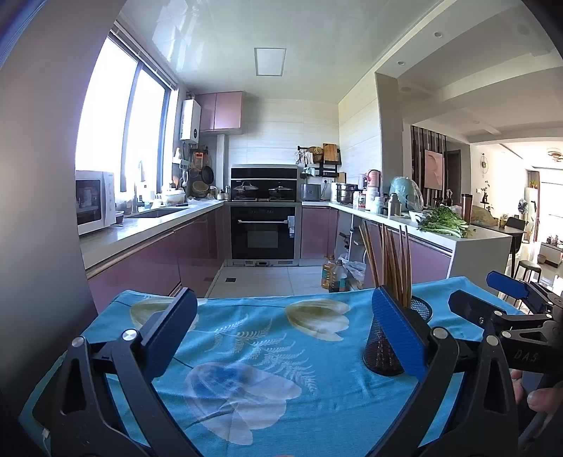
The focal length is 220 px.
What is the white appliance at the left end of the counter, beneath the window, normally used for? It is a microwave, which is normally used for heating food quickly.
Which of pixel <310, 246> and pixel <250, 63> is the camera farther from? pixel <310, 246>
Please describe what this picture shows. The picture shows a kitchen with purple cabinets and pale countertops, viewed across a table with a blue patterned cloth and a mesh holder of thin sticks, with black and blue gripper parts in the foreground.
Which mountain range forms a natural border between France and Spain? The Pyrenees form a natural border between France and Spain.
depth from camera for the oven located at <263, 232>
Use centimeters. 254
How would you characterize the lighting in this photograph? Bright, with daylight from the window
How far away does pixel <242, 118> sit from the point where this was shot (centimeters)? 255
